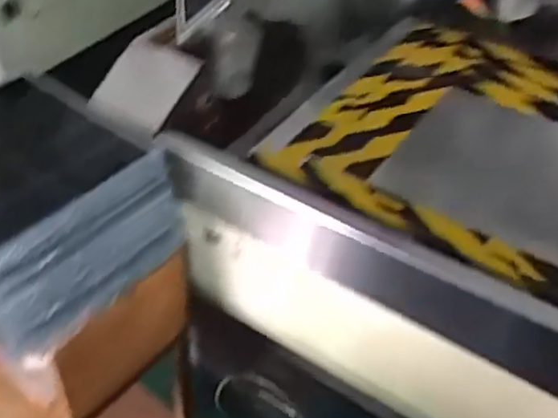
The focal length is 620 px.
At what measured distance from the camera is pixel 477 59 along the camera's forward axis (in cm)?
119.1

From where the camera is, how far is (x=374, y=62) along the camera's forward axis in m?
1.182

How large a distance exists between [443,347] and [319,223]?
0.212 metres

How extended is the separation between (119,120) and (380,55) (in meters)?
0.535

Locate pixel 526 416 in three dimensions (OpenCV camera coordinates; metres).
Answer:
(0.290, 0.247, 0.774)

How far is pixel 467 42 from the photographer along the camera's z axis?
3.989 feet

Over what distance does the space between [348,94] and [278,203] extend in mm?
351

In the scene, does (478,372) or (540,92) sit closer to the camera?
(478,372)

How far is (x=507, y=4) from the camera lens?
3.543 feet

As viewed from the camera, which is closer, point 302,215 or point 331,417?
point 302,215

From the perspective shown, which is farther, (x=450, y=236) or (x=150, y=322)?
(x=150, y=322)

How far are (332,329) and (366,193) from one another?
0.652ft

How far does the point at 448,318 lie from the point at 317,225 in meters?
0.214

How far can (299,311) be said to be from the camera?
2.981 ft

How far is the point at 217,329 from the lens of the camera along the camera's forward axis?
138.5 centimetres

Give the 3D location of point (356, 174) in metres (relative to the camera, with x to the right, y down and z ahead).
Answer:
(0.114, -0.051, 0.945)

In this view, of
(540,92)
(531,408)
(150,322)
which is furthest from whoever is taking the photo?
(540,92)

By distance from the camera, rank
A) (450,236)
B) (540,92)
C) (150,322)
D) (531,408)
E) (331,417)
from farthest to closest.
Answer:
(331,417), (540,92), (150,322), (450,236), (531,408)

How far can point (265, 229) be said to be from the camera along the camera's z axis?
0.855m

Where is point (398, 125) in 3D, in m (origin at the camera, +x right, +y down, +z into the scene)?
(0.192, -0.135, 1.041)

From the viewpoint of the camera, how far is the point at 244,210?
84.9 centimetres

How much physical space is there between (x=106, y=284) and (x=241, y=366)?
65.6 cm

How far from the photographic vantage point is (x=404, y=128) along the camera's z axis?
1.033m
